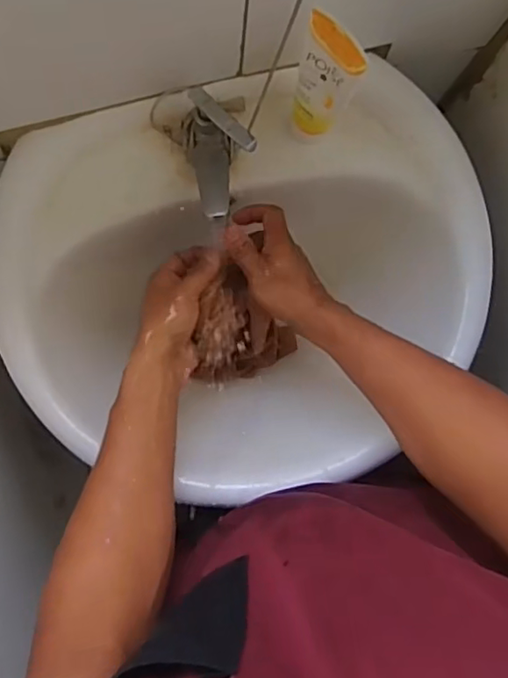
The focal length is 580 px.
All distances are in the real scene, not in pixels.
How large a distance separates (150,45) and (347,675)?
510 millimetres

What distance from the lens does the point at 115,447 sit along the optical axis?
18.20 inches

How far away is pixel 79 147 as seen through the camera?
1.762 feet

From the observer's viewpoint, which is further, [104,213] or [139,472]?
[104,213]

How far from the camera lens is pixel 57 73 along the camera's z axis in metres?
0.517

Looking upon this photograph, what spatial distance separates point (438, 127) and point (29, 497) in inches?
24.36

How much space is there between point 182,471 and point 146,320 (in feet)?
0.486

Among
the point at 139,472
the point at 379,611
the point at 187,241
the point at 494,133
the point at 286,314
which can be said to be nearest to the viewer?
the point at 379,611

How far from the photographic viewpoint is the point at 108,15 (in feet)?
1.642

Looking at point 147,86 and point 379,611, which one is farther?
point 147,86

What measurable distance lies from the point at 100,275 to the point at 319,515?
0.305 meters

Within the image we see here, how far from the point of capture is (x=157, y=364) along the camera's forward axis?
1.643 ft

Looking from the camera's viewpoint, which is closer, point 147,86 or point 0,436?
point 147,86

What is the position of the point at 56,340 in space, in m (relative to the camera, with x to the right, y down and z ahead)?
(-0.186, 0.001, 0.539)

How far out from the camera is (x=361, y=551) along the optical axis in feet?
1.135

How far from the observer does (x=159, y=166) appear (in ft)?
1.822

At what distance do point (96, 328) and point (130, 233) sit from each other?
9.7 cm

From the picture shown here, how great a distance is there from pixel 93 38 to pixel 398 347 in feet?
1.246

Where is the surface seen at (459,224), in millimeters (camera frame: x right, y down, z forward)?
(192, -108, 554)

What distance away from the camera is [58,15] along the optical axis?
0.490 meters

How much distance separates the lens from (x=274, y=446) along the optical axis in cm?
58.3

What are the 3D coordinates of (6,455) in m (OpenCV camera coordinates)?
(-0.302, 0.142, 0.700)

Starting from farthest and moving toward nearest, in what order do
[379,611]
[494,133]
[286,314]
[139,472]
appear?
[494,133]
[286,314]
[139,472]
[379,611]
